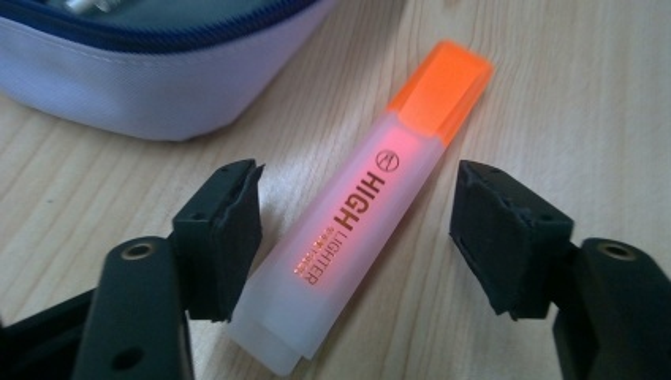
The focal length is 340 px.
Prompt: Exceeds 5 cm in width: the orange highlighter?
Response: No

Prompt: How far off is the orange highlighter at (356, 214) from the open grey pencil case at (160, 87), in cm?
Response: Around 6.5 cm

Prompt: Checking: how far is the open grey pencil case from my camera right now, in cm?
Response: Around 9.4 cm

